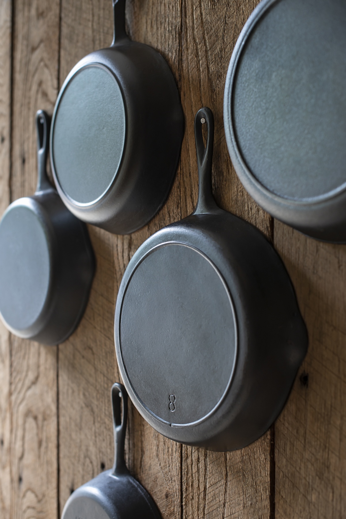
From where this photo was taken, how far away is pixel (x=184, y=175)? 920mm
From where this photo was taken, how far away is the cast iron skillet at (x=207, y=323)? 793mm
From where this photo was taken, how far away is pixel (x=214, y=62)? 875mm
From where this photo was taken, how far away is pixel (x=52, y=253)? 1077mm
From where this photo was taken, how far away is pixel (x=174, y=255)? 832mm
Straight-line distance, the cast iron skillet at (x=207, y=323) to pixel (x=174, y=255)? 96mm
